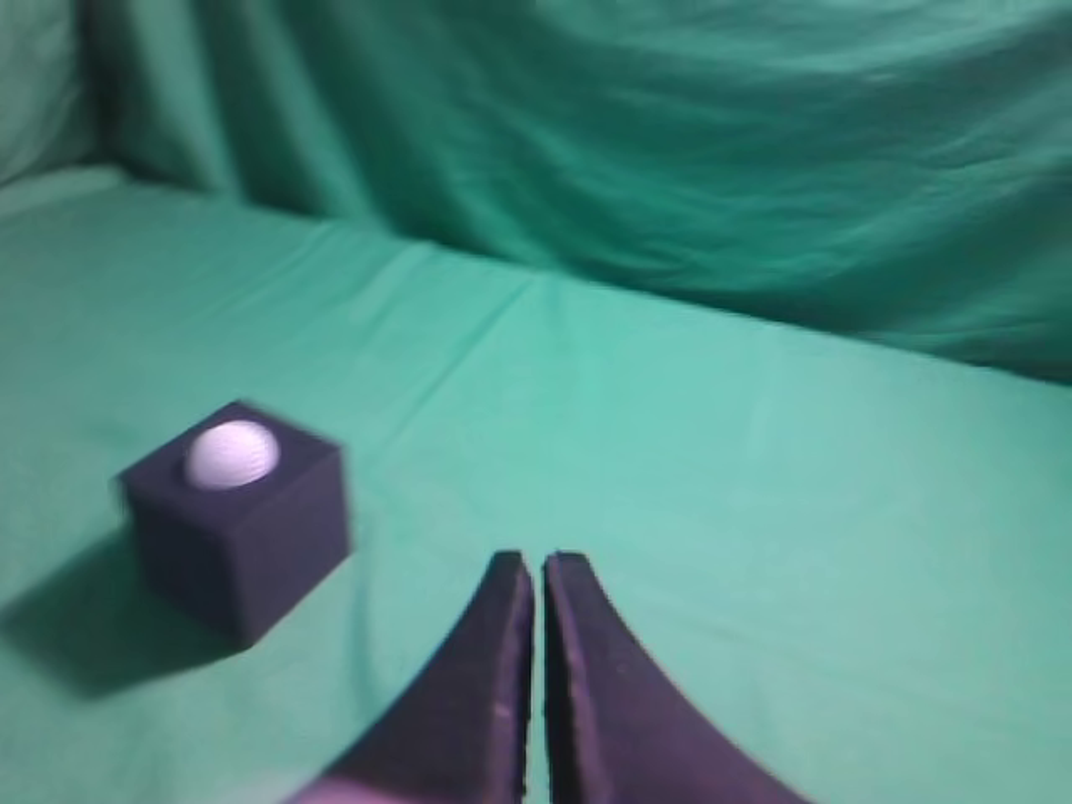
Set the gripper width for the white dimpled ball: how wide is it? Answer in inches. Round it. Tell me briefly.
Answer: I'd say 2 inches.
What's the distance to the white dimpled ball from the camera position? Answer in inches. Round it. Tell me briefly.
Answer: Looks like 16 inches.
